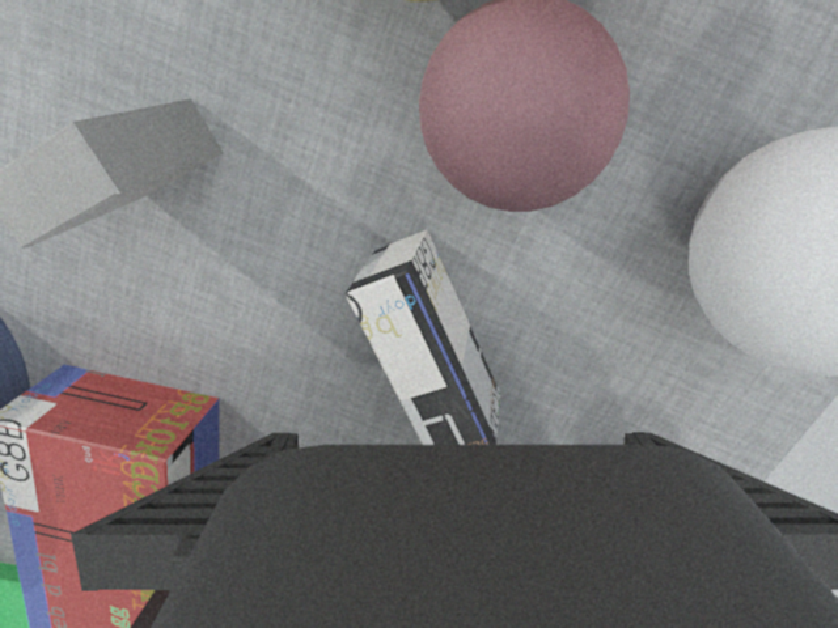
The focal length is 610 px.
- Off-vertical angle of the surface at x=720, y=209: 11°
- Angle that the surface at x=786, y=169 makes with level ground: 70°
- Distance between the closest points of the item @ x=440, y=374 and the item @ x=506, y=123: 2.6 centimeters
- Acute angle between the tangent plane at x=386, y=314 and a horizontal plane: 0°
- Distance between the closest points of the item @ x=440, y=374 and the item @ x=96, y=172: 6.3 centimeters
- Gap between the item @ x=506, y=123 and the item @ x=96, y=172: 7.7 centimeters
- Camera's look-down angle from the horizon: 64°
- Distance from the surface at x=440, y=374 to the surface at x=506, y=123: 8.1 centimeters
